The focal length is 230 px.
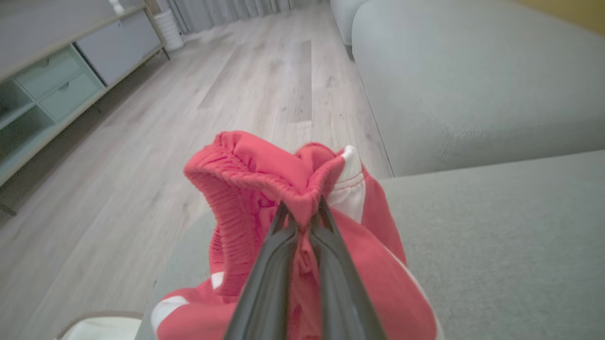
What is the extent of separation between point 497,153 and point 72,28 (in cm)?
274.5

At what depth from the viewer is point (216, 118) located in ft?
4.328

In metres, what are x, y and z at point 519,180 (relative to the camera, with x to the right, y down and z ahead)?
(0.274, 0.000, 0.284)

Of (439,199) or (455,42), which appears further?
(455,42)

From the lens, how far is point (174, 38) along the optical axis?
2.462 meters

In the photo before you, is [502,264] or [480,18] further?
[480,18]

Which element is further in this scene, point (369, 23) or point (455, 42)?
point (369, 23)

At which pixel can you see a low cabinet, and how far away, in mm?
(52,94), 1267 mm

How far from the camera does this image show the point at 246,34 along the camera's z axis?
7.981ft

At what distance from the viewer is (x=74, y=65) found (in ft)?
4.567

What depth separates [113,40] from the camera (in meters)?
1.659

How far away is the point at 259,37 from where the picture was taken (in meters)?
2.249

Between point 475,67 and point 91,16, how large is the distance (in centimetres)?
279.1

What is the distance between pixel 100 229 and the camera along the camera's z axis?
90.6 centimetres

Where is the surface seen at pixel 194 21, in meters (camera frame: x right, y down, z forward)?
(-1.421, -2.073, 2.940)

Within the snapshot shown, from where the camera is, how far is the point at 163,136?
1301 mm

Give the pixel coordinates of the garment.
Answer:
(265, 189)

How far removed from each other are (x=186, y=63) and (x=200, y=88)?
71.7cm

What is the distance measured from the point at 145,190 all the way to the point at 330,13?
8.111 feet

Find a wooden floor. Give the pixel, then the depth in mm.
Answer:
[189,118], 1381 mm
